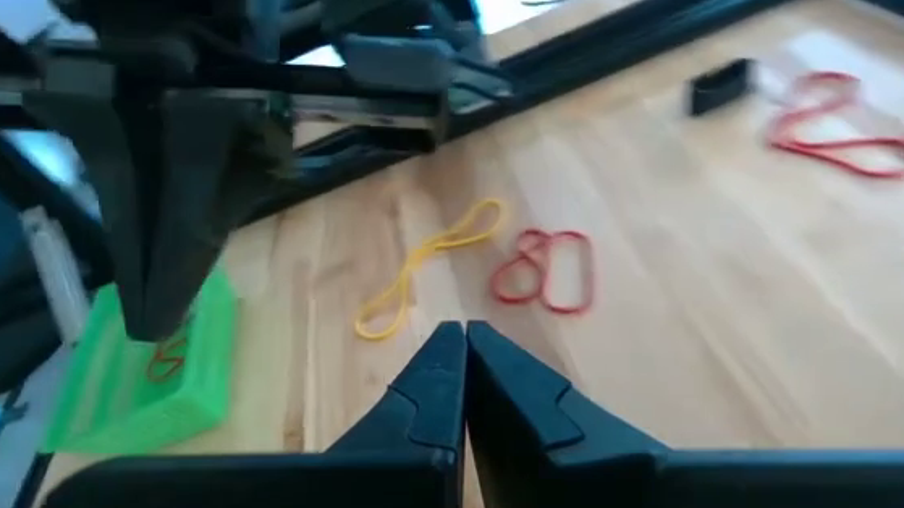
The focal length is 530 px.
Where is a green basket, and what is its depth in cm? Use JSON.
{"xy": [123, 421], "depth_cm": 33.4}
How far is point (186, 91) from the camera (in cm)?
16.7
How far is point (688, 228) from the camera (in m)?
0.334
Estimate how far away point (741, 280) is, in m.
0.296
